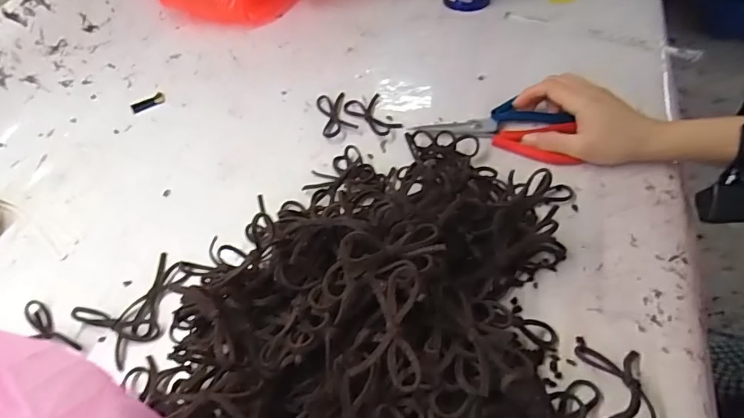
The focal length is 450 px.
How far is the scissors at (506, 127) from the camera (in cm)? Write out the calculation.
Edge pixels: (415, 126), (575, 165)
Real span across the view ≈ 16.3 cm
Span in pixels = √((575 - 415)² + (165 - 126)²) = 165 px
Distance = focal length × real span / span in pixels = 450 × 16.3 / 165 = 44.5 cm
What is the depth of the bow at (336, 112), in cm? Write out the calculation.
Edge pixels: (322, 95), (335, 136)
Real span across the view ≈ 4.9 cm
Span in pixels = √((335 - 322)² + (136 - 95)²) = 43 px
Distance = focal length × real span / span in pixels = 450 × 4.9 / 43 = 51.3 cm
